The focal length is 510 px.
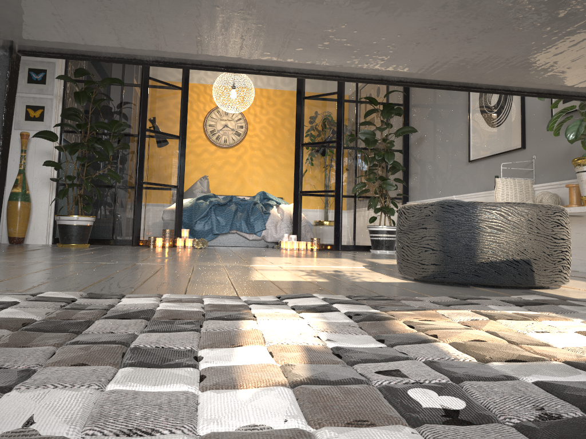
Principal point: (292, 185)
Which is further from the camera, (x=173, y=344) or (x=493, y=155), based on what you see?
(x=493, y=155)

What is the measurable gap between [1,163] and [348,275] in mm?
1852

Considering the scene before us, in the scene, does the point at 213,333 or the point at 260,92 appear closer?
the point at 213,333

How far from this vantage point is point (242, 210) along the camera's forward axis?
20.8 feet

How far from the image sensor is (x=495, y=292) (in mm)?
1840

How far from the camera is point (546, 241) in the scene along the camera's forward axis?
6.40 feet

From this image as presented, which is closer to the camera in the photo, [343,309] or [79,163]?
[343,309]

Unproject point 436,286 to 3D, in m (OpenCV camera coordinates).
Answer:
(0.57, 0.40, 2.02)

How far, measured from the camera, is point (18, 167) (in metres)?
5.24

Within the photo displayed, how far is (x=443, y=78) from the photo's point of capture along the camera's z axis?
837 mm

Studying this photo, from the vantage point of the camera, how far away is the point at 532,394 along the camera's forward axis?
0.57m

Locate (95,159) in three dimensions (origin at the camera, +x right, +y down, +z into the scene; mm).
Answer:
(-1903, -249, 4887)

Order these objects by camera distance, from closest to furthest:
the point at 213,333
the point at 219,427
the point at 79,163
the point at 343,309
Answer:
the point at 219,427 < the point at 213,333 < the point at 343,309 < the point at 79,163

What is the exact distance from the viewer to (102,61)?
30.3 inches

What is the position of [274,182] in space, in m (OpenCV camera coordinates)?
(-0.30, -0.05, 8.53)

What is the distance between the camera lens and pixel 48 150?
5307mm

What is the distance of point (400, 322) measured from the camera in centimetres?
102

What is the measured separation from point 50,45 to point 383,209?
4.91 meters

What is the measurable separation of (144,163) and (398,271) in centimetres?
360

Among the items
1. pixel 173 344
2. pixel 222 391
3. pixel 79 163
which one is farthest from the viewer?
pixel 79 163

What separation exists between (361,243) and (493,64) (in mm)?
5290

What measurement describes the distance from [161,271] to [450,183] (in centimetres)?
353

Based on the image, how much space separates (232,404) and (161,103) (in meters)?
5.23
